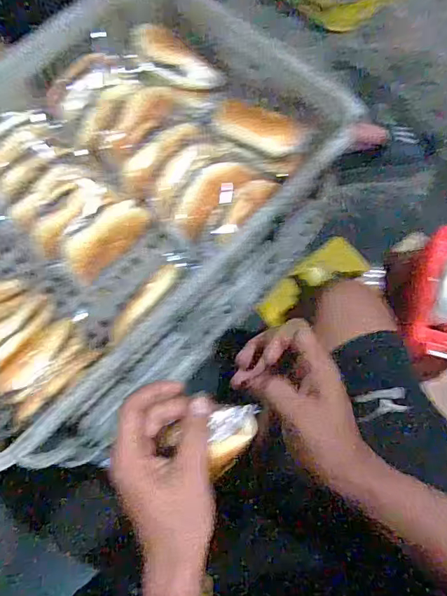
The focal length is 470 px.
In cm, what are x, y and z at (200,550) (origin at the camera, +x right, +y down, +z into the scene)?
(-1.6, 18.1, 33.6)

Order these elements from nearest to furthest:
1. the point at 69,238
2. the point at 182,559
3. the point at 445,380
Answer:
the point at 182,559 → the point at 69,238 → the point at 445,380

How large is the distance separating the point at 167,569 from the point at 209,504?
0.052 metres

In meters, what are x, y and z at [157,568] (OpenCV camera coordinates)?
(-0.046, 0.190, 0.328)

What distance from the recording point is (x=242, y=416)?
0.366 metres

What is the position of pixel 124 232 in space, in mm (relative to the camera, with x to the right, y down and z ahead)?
(-138, -91, 650)

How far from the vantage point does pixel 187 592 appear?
33.1cm

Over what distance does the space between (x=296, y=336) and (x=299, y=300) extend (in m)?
0.559

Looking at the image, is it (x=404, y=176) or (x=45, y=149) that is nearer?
(x=45, y=149)

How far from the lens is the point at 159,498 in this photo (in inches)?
12.98

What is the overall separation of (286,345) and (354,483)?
4.43 inches

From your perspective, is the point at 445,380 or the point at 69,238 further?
the point at 445,380

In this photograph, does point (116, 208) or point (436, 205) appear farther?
point (436, 205)

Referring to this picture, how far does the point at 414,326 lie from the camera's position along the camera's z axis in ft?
2.061

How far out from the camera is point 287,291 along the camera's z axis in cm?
90.0

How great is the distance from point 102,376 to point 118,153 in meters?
0.331

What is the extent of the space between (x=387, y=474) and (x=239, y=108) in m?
0.568

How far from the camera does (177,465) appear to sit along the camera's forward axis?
0.338 metres

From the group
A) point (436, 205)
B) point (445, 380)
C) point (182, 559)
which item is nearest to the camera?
point (182, 559)

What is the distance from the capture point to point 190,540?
1.095ft

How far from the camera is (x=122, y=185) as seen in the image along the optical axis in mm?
662

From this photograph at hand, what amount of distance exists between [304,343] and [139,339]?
0.252 meters

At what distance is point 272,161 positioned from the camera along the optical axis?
64.8 centimetres
